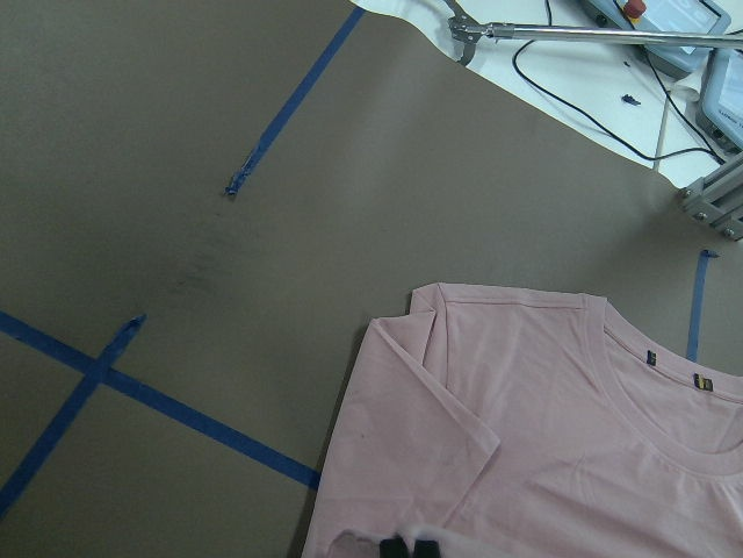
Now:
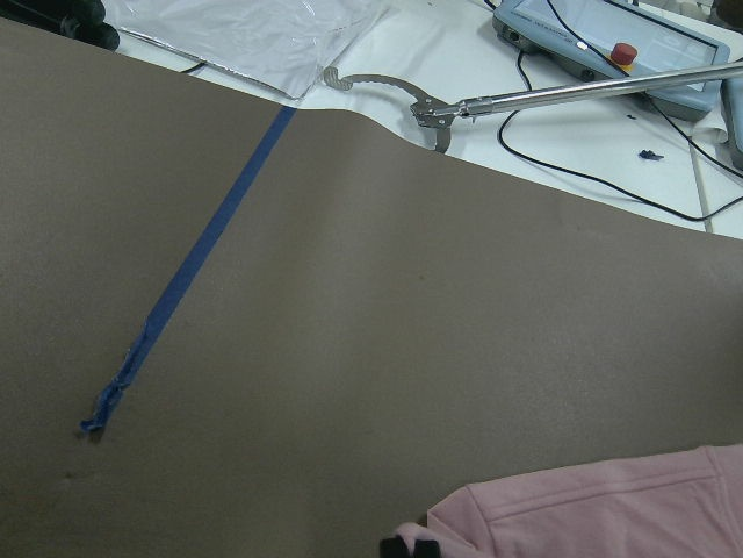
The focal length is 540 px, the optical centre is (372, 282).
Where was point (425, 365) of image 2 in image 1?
[423, 203]
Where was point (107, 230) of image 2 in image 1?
[233, 75]
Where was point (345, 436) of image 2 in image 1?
[370, 230]
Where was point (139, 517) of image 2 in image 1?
[254, 244]
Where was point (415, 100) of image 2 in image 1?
[453, 14]
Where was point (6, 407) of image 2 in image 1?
[179, 171]
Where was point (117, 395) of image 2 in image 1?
[241, 179]
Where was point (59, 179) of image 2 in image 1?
[201, 32]
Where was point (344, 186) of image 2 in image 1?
[390, 76]
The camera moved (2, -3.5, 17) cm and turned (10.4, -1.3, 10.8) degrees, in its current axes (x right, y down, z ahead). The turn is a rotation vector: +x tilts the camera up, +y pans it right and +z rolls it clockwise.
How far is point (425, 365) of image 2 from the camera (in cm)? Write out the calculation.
Same point in image 1: (423, 203)
Lens distortion: small
With the camera's turn undone = (423, 203) rotated by (-10.4, 1.3, -10.8) degrees = (428, 292)
Shift in y = 292 - 365 = -73 px
Pixels from centre = 292 - 282 = 10 px
Depth = (focal length * move down - pixels from centre * move ahead) / shift = (540 * (-3.5) - 10 * 17) / (-73) = (-1890 - 170) / (-73) = -2060 / (-73) = 28.2 cm
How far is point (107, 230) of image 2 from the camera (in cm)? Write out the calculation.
Same point in image 1: (233, 75)
Lens distortion: small
With the camera's turn undone = (233, 75) rotated by (-10.4, 1.3, -10.8) degrees = (227, 208)
Shift in x = 227 - 107 = 120 px
Pixels from centre = 227 - 372 = -145 px
Depth = (focal length * move right - pixels from centre * move ahead) / shift = (540 * 2 - (-145) * 17) / 120 = (1080 - (-2465)) / 120 = 3545 / 120 = 29.5 cm
